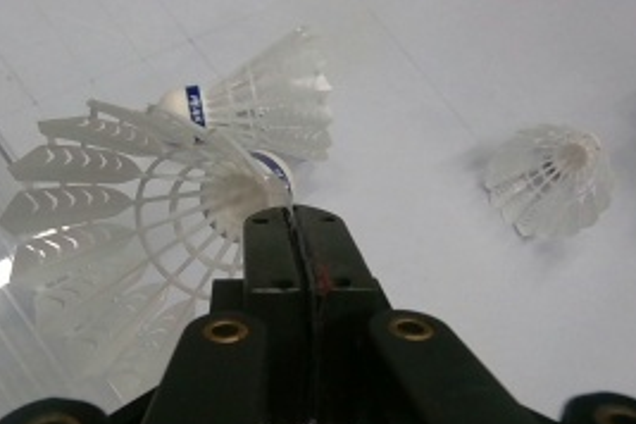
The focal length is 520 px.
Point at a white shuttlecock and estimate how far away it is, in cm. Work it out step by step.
Pixel: (551, 182)
Edges: (550, 127), (550, 237)
Span in pixels = 237 - 127 = 110 px
True span ≈ 6.3 cm
Distance = focal length * true span / span in pixels = 520 * 6.3 / 110 = 29.8 cm
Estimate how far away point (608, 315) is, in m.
0.30
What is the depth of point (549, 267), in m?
0.30
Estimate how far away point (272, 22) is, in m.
0.30
